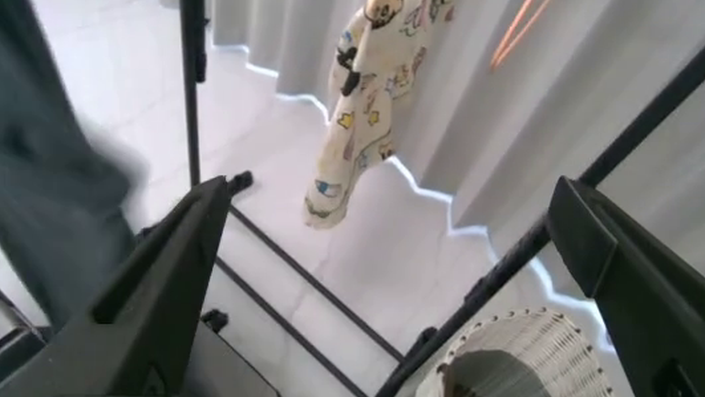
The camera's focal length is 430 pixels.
Looking at the spot at pixel 152,19 and the spot at pixel 292,259, what sits nearer the lens is the spot at pixel 292,259.
Between the spot at pixel 373,295 and the spot at pixel 219,71, the nearer to the camera turns out to be the spot at pixel 373,295.
The vector from the spot at pixel 373,295 to the spot at pixel 152,19 has a length of 143 centimetres.
Measured from the camera, the spot at pixel 485,4 is 108 centimetres away.
